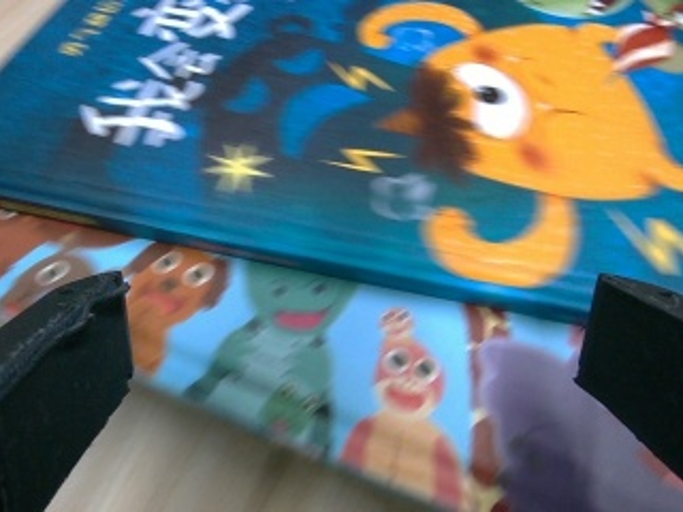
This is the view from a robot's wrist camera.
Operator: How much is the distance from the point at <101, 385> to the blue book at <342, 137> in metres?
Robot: 0.095
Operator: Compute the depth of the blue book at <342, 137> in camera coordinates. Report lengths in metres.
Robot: 0.138
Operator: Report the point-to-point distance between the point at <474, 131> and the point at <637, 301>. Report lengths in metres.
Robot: 0.078
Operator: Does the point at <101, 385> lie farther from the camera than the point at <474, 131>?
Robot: no
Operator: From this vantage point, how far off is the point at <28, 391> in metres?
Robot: 0.055
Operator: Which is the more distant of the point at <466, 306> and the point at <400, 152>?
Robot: point at <400, 152>
